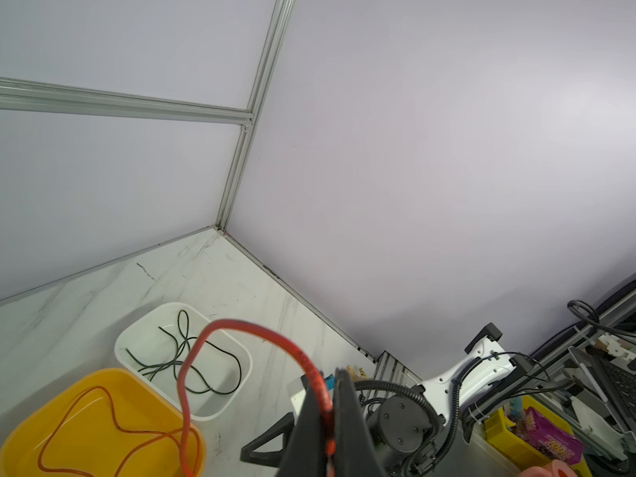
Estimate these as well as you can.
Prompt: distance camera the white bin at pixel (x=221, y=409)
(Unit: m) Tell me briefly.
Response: Looks like 0.507 m.

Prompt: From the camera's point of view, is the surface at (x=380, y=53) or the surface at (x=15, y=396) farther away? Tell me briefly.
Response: My answer is the surface at (x=380, y=53).

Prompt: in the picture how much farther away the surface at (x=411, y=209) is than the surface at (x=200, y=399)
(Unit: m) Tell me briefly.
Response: Approximately 0.145 m.

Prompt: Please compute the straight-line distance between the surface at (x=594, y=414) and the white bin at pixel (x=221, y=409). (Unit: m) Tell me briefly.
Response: approx 1.403 m

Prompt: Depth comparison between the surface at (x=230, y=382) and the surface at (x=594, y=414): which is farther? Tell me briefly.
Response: The more distant is the surface at (x=594, y=414).

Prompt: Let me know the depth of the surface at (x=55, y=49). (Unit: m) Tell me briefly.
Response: That's 0.419 m.

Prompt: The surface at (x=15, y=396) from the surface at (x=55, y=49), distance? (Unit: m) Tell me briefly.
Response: Approximately 0.514 m.

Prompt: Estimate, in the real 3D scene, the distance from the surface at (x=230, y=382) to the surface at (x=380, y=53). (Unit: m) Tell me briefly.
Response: The distance is about 0.792 m.

